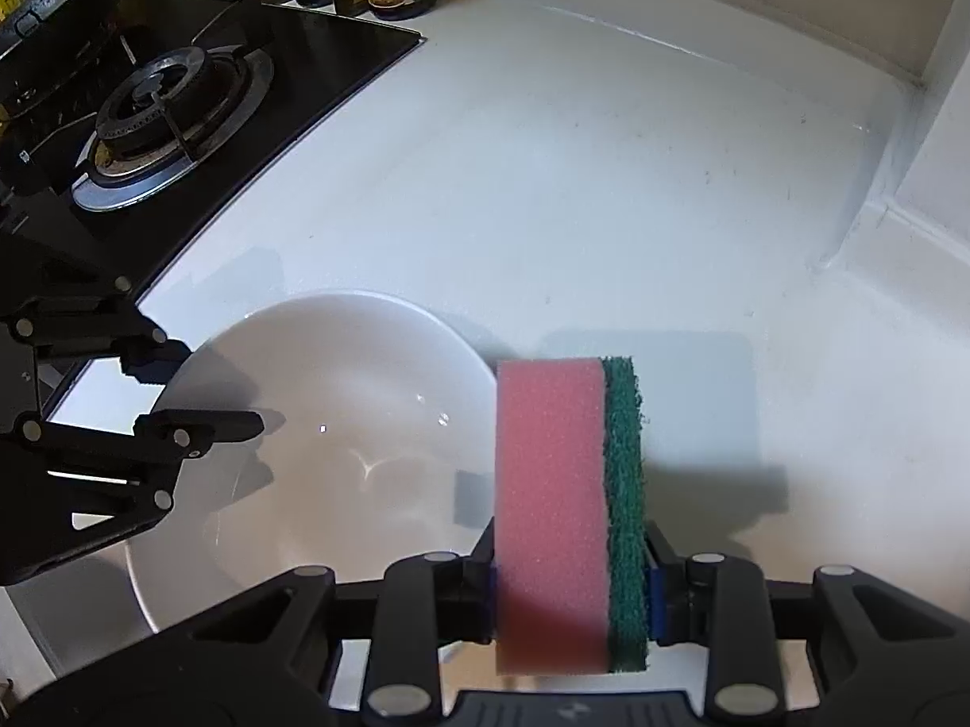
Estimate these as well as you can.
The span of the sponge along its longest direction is 59 mm.
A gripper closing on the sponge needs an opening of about 27 mm.
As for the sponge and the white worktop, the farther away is the white worktop.
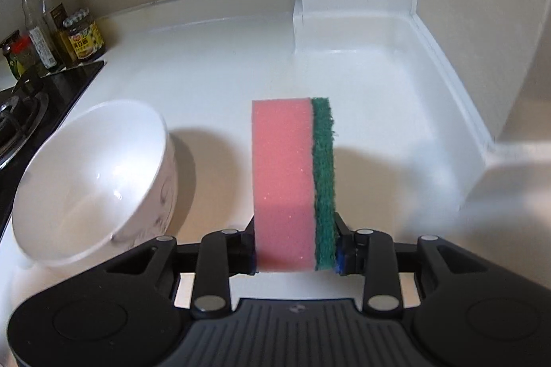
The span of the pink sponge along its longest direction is 63 mm.
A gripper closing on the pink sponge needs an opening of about 28 mm.
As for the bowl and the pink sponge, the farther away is the bowl.
